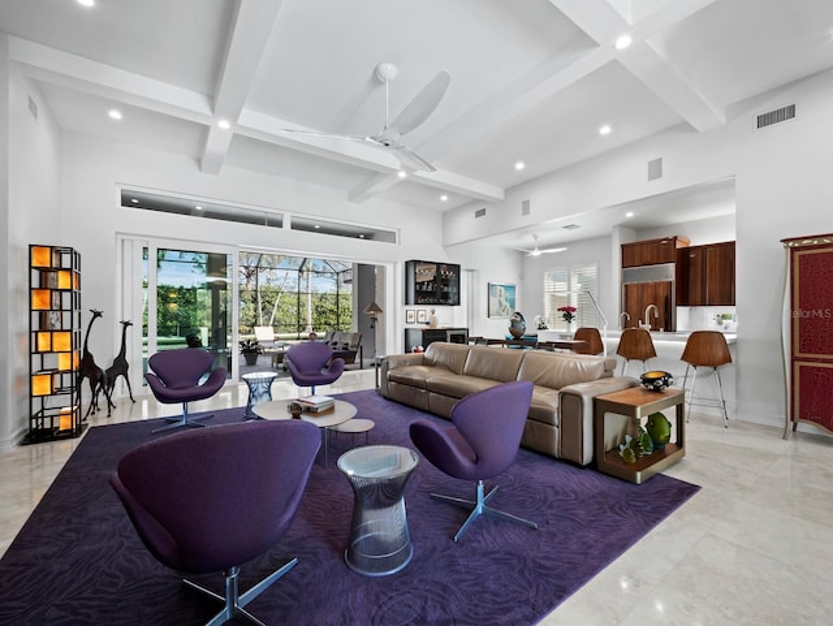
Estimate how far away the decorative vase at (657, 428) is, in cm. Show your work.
Edges: (658, 411), (658, 449)
Real size ≈ 31.3 cm
Apparent size = 449 - 411 = 38 px
Focal length ≈ 390 px
Depth = focal length * real size / apparent size = 390 * 31.3 / 38 = 321.2 cm
